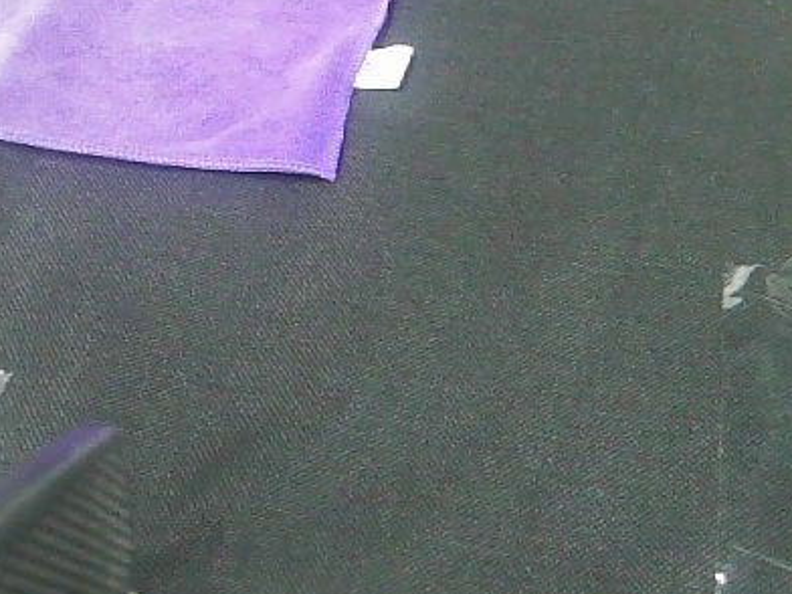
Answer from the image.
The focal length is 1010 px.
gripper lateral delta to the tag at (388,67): Left by 46mm
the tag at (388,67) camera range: 444mm
